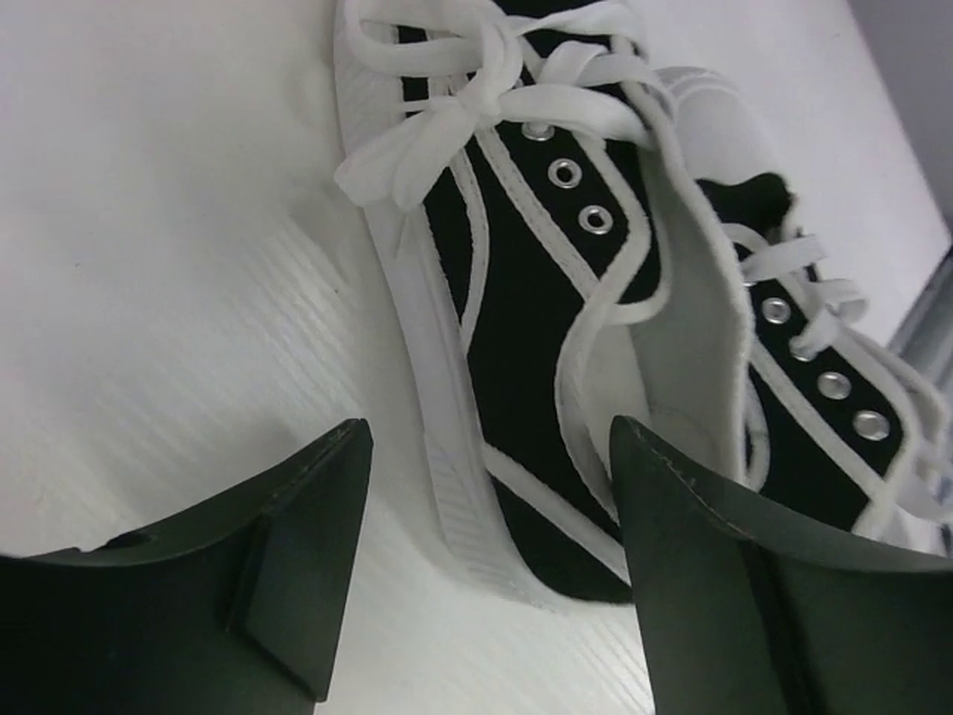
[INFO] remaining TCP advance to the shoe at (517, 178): 48mm
